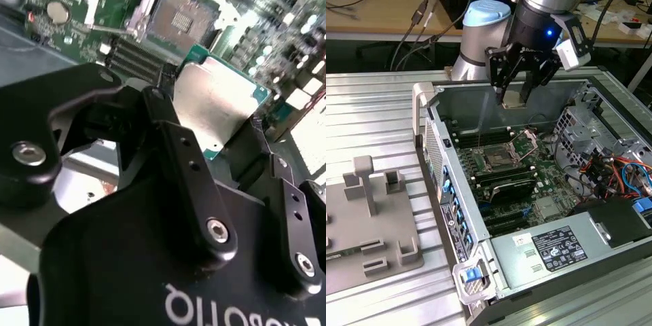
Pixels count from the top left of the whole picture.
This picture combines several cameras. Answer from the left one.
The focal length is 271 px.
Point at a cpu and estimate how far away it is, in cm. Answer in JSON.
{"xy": [212, 102], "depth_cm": 14.7}
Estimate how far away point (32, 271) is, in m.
0.063
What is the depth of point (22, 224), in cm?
6.1
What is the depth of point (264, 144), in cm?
13.7
